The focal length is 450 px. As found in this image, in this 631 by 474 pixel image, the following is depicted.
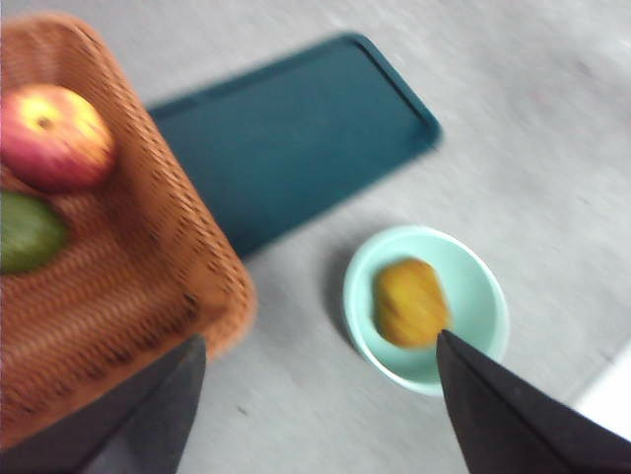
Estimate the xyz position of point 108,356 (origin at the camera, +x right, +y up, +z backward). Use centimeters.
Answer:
(-14.5, -8.1, -30.5)

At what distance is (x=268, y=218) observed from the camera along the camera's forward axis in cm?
37.6

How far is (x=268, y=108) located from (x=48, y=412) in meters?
0.297

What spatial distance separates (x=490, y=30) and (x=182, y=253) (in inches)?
17.81

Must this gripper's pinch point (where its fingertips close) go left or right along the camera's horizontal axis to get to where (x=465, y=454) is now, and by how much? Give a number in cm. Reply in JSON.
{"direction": "right", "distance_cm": 3.2}

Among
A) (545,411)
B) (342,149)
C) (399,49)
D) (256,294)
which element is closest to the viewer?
(545,411)

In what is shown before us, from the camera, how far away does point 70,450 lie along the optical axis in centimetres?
7.2

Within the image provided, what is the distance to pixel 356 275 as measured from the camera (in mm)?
349

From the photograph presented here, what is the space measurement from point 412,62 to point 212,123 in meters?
0.232

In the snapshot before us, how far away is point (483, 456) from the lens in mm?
95

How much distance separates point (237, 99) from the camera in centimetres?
42.1

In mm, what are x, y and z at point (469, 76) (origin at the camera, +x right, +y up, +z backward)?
(163, 179, -500)

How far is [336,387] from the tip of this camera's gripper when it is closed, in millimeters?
233

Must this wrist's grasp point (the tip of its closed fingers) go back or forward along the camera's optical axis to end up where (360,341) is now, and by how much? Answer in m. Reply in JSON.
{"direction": "forward", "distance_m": 0.182}

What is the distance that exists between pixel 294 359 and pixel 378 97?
27.4 centimetres

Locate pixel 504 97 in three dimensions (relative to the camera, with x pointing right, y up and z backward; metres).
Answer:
(0.201, 0.155, -0.498)

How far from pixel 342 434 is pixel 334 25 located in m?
0.408

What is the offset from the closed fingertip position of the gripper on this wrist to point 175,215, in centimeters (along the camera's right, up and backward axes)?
(-10.4, 4.5, -19.1)

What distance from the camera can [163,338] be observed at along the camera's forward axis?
31.7 centimetres

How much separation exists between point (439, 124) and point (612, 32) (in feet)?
1.101

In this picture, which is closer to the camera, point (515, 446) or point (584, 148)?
point (515, 446)

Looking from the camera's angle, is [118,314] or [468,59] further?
[468,59]

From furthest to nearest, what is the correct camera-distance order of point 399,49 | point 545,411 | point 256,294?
point 399,49
point 256,294
point 545,411

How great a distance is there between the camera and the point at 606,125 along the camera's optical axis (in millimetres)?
515

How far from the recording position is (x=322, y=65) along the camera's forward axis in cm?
45.9

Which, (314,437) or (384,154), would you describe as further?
(384,154)

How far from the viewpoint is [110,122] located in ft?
1.104
